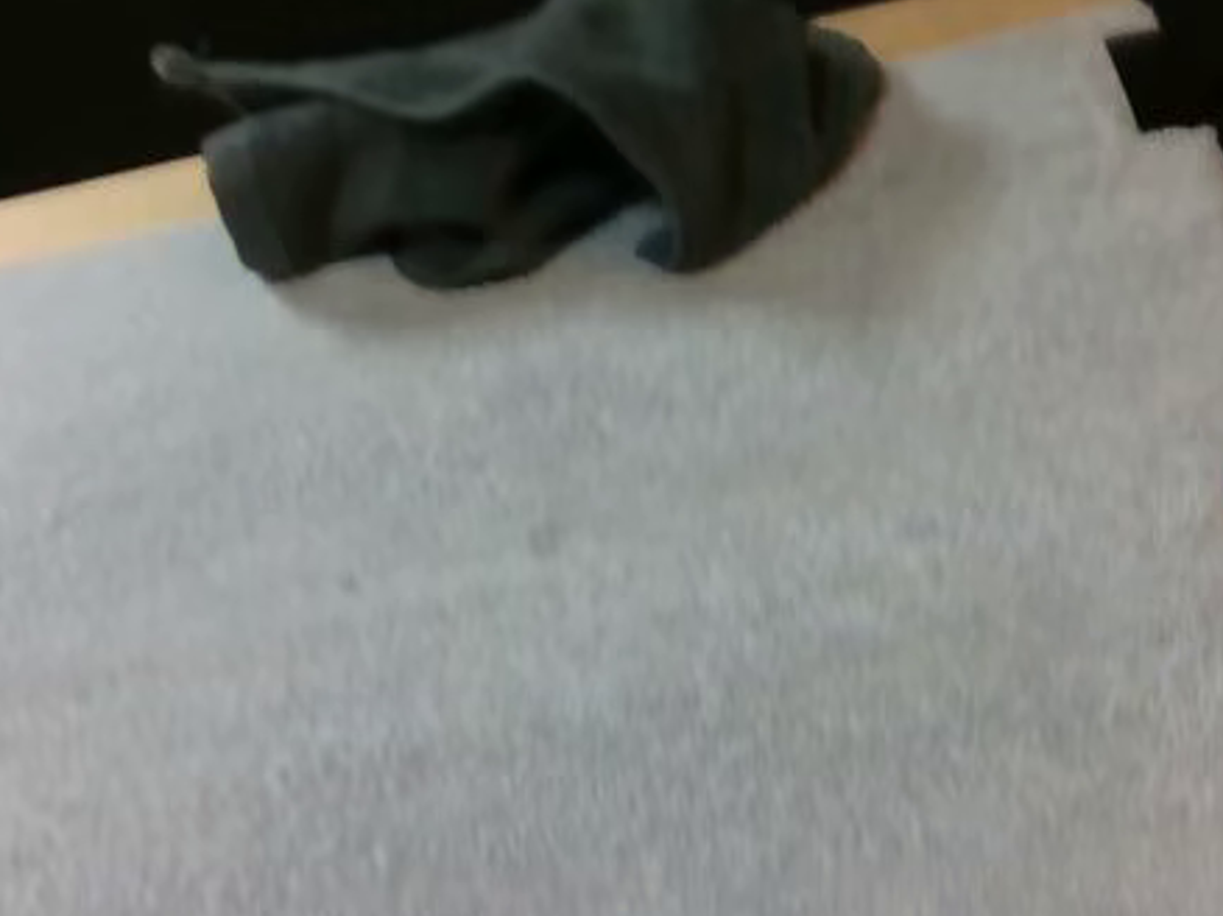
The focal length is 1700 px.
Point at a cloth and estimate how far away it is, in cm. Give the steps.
Position in the image: (464, 154)
Edge pixels: (205, 151), (871, 105)
Apparent span = √((871 - 205)² + (151 - 105)²) = 668 px
Actual span ≈ 23.9 cm
Depth = focal length × actual span / apparent span = 1700 × 23.9 / 668 = 60.8 cm
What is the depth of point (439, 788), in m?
0.46
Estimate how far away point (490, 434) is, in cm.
56.1
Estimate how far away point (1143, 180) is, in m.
0.59
